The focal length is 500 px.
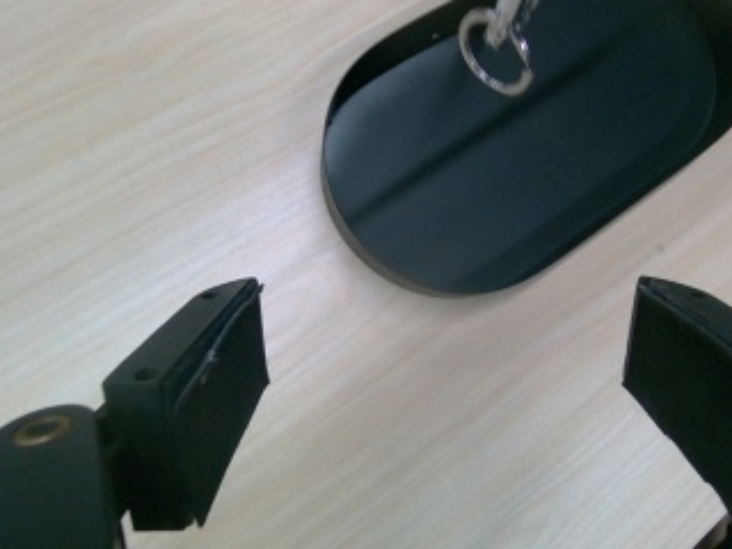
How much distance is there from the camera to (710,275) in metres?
0.304

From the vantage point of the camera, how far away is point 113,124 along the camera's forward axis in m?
0.272

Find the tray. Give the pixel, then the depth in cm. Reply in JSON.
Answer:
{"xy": [506, 172], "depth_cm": 29.6}

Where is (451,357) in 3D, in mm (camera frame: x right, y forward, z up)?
(49, 277, -47)

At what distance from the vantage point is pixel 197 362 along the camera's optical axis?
7.4 centimetres

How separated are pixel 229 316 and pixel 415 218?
21.0 cm

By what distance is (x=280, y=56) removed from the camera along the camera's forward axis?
0.289 m

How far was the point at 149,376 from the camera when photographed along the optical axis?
6.9 cm

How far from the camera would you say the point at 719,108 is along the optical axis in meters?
0.316

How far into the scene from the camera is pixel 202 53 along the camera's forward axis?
283 mm

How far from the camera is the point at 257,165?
0.913ft

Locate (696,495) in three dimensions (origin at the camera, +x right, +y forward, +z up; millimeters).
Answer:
(198, 282, -132)

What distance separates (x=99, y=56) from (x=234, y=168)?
0.093 m

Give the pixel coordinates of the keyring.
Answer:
(497, 58)

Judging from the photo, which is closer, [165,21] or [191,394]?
[191,394]

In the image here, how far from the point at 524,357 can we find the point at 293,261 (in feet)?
0.467

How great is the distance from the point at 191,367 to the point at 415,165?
0.775ft

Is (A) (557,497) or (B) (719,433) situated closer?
(B) (719,433)
